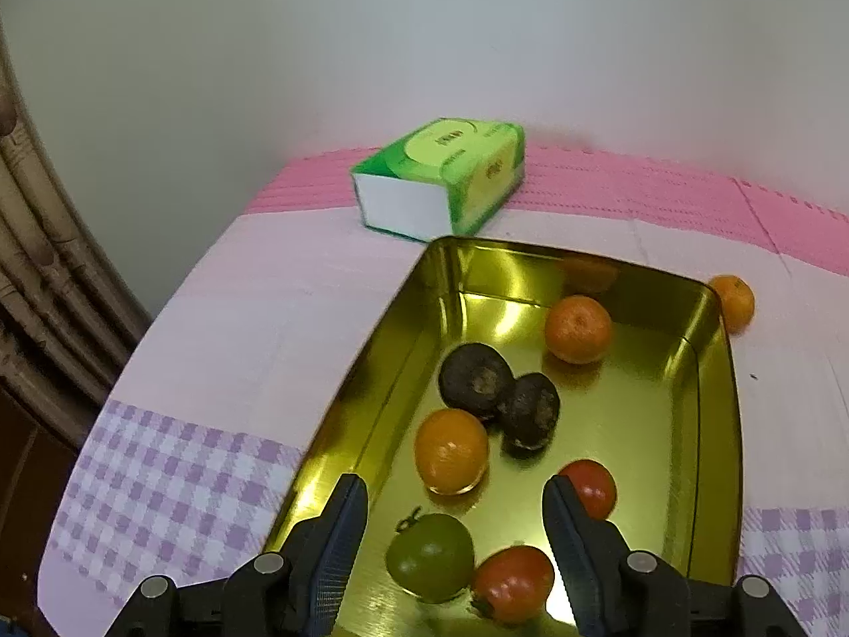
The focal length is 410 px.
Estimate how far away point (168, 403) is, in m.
0.25
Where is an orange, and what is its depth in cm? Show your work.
Pixel: (451, 438)
Edge pixels: (451, 408), (451, 494)
Apparent size = 494 − 408 = 86 px
Physical size ≈ 3.9 cm
Distance = focal length × physical size / apparent size = 410 × 3.9 / 86 = 18.6 cm
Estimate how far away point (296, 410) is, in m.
0.23
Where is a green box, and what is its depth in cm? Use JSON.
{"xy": [441, 180], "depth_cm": 26.3}
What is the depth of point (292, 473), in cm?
20.7
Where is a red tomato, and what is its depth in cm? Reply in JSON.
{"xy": [595, 485], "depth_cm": 16.4}
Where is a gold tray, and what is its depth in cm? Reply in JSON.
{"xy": [654, 414], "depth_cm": 20.9}
